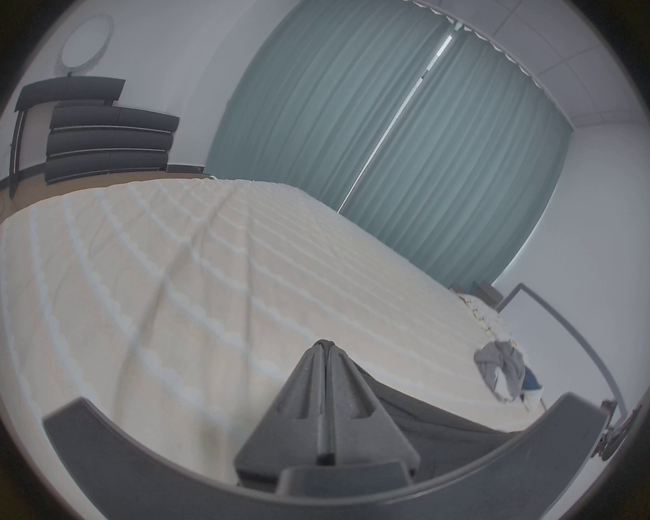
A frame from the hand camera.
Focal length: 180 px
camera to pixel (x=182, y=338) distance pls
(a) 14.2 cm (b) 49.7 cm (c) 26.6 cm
a

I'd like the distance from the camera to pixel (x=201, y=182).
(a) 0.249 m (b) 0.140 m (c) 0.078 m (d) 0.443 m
d

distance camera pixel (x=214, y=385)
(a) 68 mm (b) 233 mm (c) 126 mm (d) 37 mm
c

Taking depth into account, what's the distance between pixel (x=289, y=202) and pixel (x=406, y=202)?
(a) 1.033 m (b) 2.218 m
a

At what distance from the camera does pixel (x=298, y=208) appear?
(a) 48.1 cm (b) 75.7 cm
b

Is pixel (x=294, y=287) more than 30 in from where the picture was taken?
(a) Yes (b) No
b

